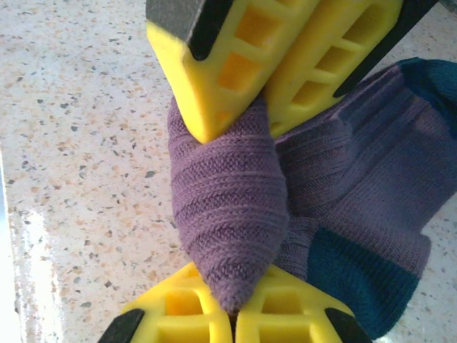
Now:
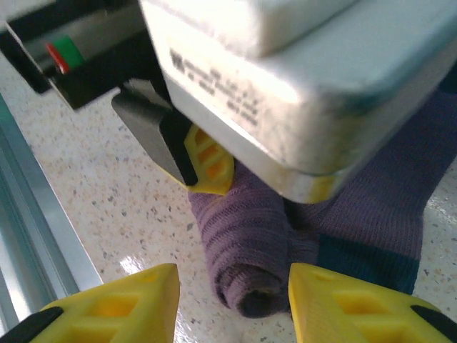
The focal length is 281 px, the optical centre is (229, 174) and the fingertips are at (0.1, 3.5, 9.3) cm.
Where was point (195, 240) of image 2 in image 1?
[150, 191]
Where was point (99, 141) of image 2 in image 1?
[80, 41]
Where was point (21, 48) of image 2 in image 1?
out of view
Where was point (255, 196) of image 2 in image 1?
[259, 155]
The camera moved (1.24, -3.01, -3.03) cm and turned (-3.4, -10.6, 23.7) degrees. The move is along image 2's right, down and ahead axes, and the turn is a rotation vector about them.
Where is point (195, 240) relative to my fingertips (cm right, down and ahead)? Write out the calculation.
Match in image 1: (150, 191)
Lens distortion: small
Without the rotation = (150, 191) rotated by (3.4, 10.6, -23.7) degrees = (212, 193)
Shift in y = 193 − 240 = -47 px
Pixels from centre = 193 − 174 = 19 px
Depth = (focal length × move down − pixels from centre × move ahead) ÷ shift = (281 × (-3.01) − 19 × (-3.03)) ÷ (-47) = (-845.81 − (-57.57)) ÷ (-47) = -788.24 ÷ (-47) = 16.8 cm
Right of the camera = (x − centre x) × depth ÷ focal length = (195 − 229) × 16.8 ÷ 281 = -2.0 cm
Down from the camera = (y − centre y) × depth ÷ focal length = (240 − 174) × 16.8 ÷ 281 = 3.9 cm
From the fingertips = (right, down, depth) − fingertips = (-2.0, 3.9, 16.8) − (0.1, 3.5, 9.3) = (-2.1, 0.4, 7.5) cm
Would closing now pinch that exact spot? no
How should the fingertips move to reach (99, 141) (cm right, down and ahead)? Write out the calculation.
Match in image 1: (80, 41)
Lens distortion: small
Without the rotation = (80, 41) rotated by (3.4, 10.6, -23.7) degrees = (98, 91)
Shift in y = 91 − 141 = -50 px
Pixels from centre = 91 − 174 = -83 px
Depth = (focal length × move down − pixels from centre × move ahead) ÷ shift = (281 × (-3.01) − (-83) × (-3.03)) ÷ (-50) = (-845.81 − 251.49) ÷ (-50) = -1097.3 ÷ (-50) = 21.9 cm
Right of the camera = (x − centre x) × depth ÷ focal length = (99 − 229) × 21.9 ÷ 281 = -10.1 cm
Down from the camera = (y − centre y) × depth ÷ focal length = (141 − 174) × 21.9 ÷ 281 = -2.6 cm
From the fingertips = (right, down, depth) − fingertips = (-10.1, -2.6, 21.9) − (0.1, 3.5, 9.3) = (-10.2, -6.1, 12.6) cm
Would closing now pinch that exact spot? no
